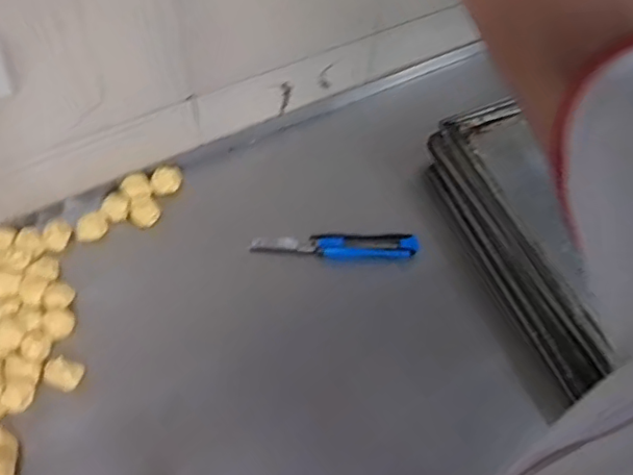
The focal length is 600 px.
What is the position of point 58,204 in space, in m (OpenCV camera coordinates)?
(-0.384, -0.049, 0.876)

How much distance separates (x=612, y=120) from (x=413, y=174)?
0.654 m

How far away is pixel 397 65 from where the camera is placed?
97.9 centimetres

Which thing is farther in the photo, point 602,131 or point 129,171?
point 129,171

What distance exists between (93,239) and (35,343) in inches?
6.42

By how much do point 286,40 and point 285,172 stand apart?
0.209 m

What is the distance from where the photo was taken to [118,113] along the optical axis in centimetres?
77.9

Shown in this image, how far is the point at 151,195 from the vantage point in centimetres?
86.5

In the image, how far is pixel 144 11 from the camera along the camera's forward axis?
68.3 centimetres

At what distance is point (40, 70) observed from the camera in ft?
2.190

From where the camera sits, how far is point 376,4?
860 mm

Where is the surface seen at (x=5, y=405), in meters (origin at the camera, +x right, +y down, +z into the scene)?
(-0.375, 0.203, 0.706)

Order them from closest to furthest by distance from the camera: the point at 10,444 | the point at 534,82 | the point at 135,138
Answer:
the point at 534,82 < the point at 10,444 < the point at 135,138

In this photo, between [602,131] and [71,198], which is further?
[71,198]

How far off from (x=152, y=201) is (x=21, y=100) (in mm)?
229

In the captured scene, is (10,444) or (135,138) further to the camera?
(135,138)

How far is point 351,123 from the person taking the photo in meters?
0.953

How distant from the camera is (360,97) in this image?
94.2cm

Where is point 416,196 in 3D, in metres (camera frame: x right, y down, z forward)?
(0.156, -0.064, 0.940)

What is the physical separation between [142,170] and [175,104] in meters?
0.126

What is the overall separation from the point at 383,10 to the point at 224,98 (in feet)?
0.860

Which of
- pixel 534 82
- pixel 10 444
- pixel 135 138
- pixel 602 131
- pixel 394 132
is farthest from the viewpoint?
pixel 394 132

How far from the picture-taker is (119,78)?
738 mm
